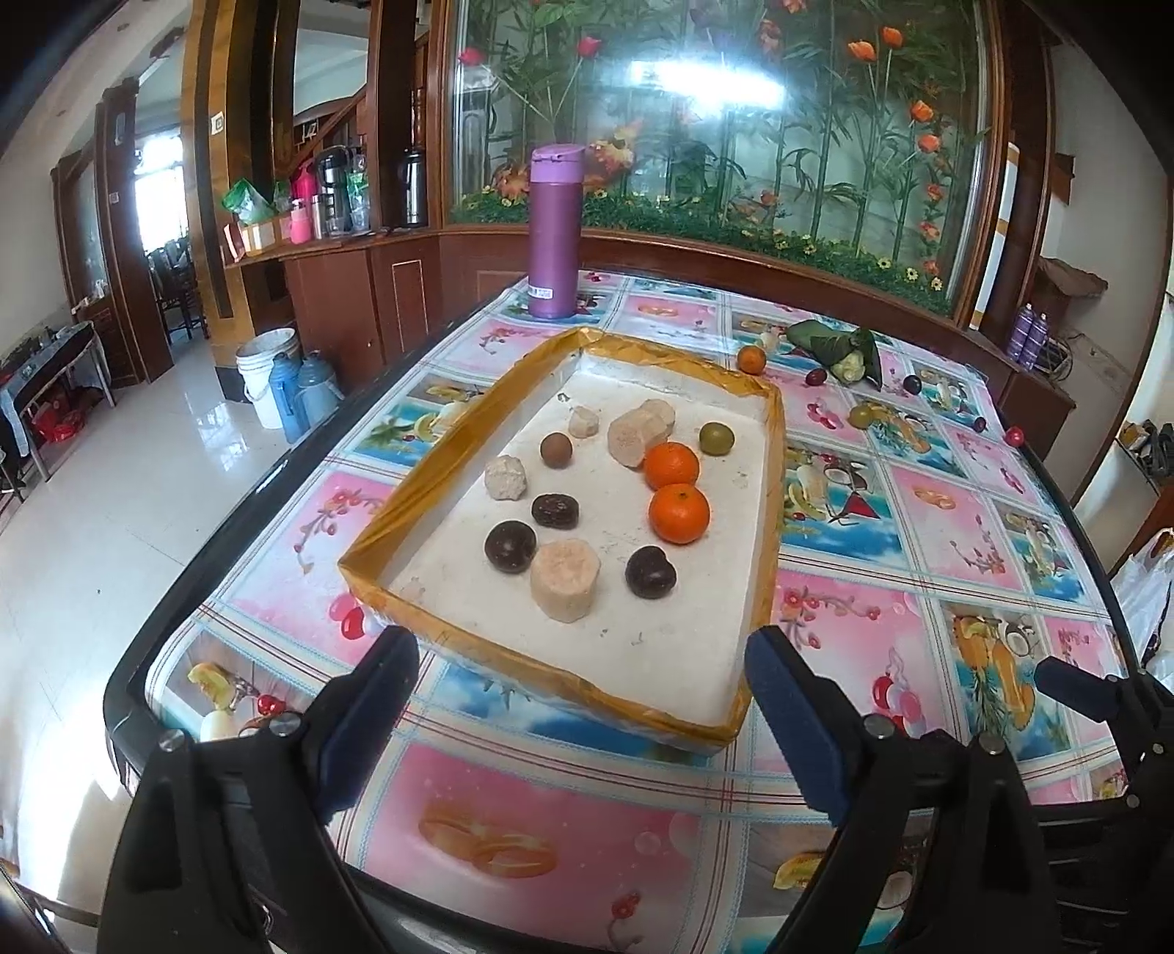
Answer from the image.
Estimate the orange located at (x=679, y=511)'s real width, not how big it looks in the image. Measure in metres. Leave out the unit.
0.034
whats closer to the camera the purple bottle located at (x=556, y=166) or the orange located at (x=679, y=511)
orange
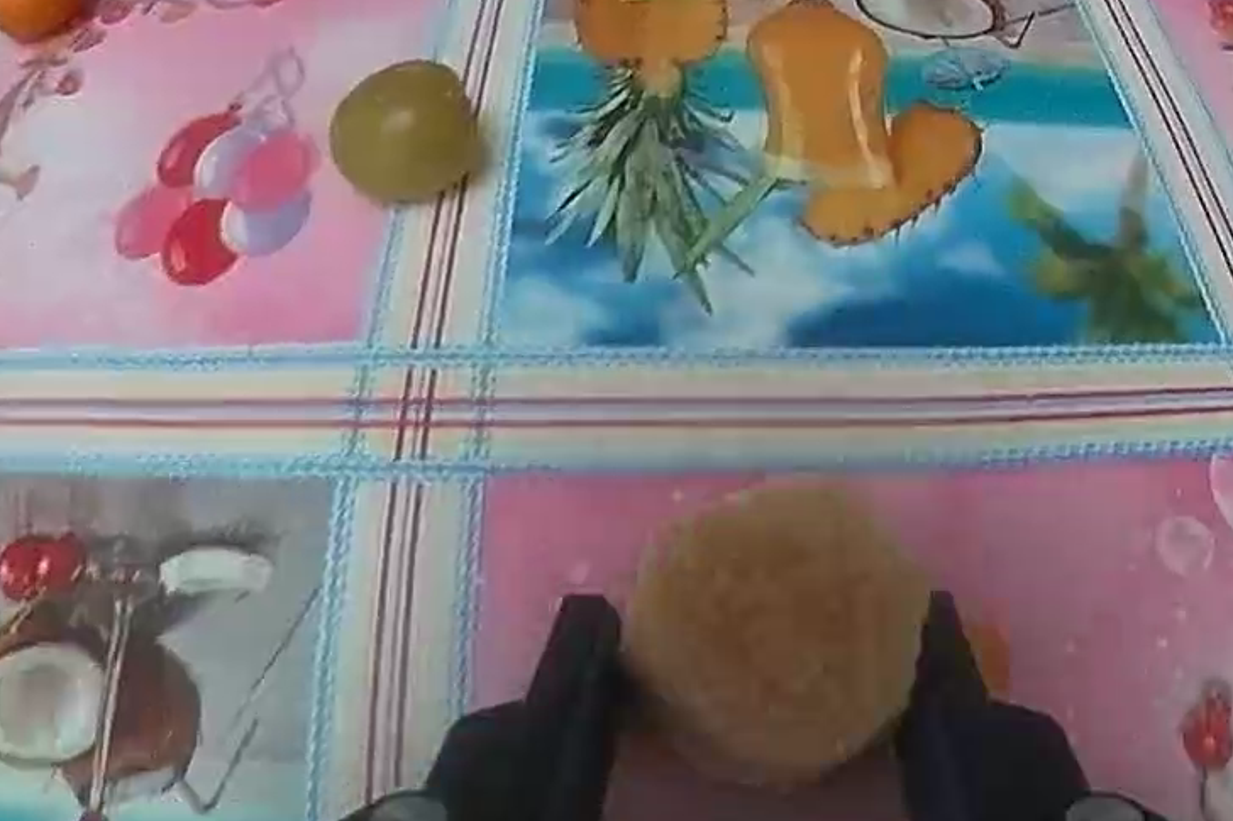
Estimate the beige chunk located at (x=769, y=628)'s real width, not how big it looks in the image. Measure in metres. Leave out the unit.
0.029
